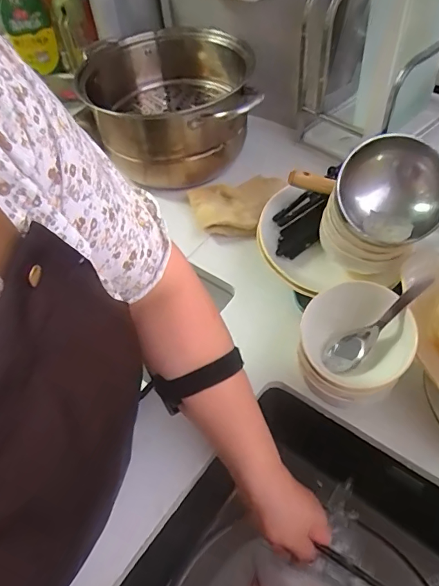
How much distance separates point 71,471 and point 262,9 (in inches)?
29.28

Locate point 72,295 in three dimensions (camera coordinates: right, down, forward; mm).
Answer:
(-86, 1, 257)

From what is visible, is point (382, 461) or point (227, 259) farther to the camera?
point (227, 259)

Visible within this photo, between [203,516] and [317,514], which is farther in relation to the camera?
[203,516]

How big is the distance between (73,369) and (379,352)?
12.67 inches

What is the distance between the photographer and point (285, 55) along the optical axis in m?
0.752

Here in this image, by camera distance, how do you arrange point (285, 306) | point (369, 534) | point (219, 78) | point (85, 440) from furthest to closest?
point (219, 78), point (285, 306), point (369, 534), point (85, 440)

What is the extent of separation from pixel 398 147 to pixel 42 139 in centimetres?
36.9

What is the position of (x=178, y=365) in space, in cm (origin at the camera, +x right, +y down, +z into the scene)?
(-3.7, 6.6, 39.6)

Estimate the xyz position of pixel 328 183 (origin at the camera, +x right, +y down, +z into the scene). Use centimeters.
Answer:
(13.8, -13.9, 55.3)

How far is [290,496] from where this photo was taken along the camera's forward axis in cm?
41.3

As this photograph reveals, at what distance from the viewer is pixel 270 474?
40.8 cm

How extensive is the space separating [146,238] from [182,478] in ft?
0.871

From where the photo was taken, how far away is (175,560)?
1.903 ft

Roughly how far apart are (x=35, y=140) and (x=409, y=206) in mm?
389

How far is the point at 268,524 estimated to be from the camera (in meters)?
0.403

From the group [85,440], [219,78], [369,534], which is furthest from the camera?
[219,78]

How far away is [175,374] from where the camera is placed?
40.0 cm

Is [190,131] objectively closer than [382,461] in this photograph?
No

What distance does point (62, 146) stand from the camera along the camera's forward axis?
261 mm

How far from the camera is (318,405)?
516 mm

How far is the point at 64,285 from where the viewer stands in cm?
25.0

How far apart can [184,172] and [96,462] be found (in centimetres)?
52.1
